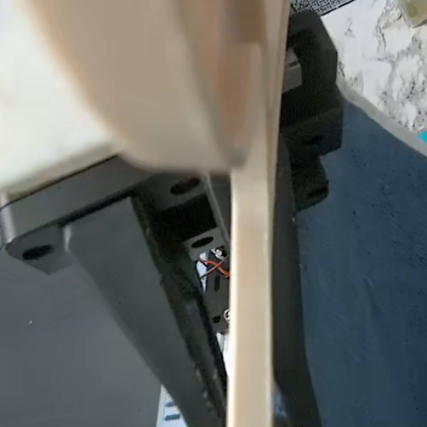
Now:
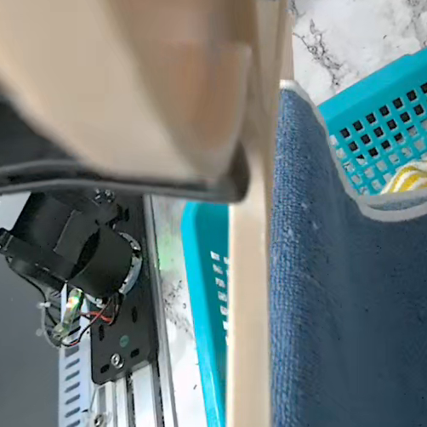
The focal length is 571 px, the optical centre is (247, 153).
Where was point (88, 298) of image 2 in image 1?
[207, 245]
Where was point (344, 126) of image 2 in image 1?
out of view
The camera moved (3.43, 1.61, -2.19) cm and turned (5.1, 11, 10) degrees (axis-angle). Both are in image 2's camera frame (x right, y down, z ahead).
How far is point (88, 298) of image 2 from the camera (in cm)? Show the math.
Match in image 1: (207, 245)
Lens distortion: small, but non-square pixels can throw off triangulation
Estimated depth ≈ 57.7 cm
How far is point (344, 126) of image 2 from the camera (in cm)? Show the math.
Match in image 1: out of view, so can't triangulate
Estimated depth ≈ 41.5 cm
